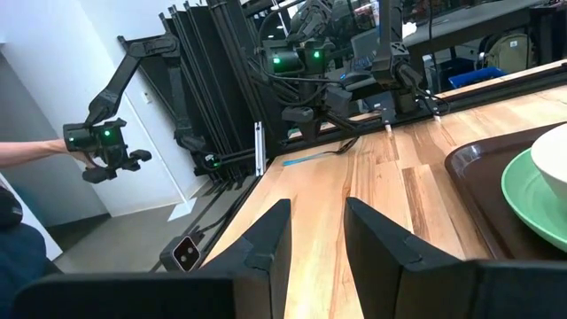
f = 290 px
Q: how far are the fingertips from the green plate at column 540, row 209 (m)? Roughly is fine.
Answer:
The green plate at column 540, row 209 is 0.31 m away.
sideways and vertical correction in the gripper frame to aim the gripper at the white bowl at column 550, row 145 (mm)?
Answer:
Move the gripper 264 mm to the right and 35 mm down.
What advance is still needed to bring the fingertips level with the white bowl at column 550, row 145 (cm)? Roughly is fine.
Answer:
About 19 cm, forward only.
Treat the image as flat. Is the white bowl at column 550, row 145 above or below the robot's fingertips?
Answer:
In the image, the white bowl at column 550, row 145 is above the robot's fingertips.
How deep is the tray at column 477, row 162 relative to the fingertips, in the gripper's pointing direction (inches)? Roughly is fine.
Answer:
Approximately 12 in.
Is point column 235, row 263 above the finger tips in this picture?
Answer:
No.
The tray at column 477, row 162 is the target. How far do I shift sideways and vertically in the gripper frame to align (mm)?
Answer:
The sideways and vertical offset from the gripper's axis to the tray at column 477, row 162 is 276 mm to the right and 99 mm down.
